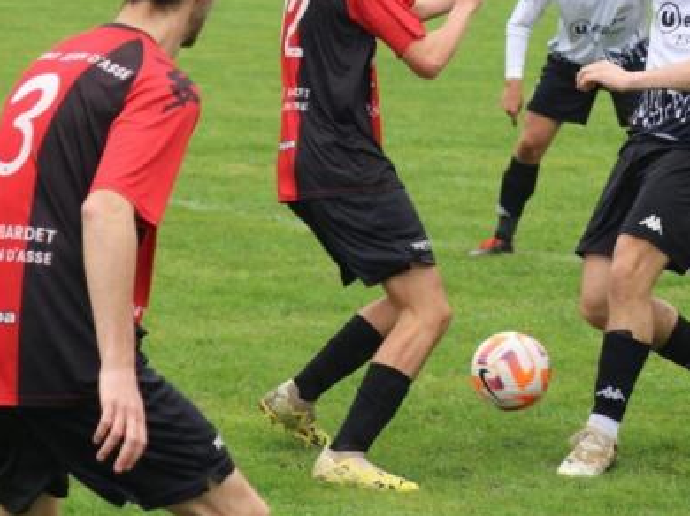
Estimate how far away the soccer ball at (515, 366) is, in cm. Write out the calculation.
Opposite edges: (470, 370), (551, 370)
Physical size ≈ 29.3 cm
Size in the image = 551 - 470 = 81 px
Focal length ≈ 2200 px
Depth = focal length * physical size / size in the image = 2200 * 29.3 / 81 = 795.8 cm
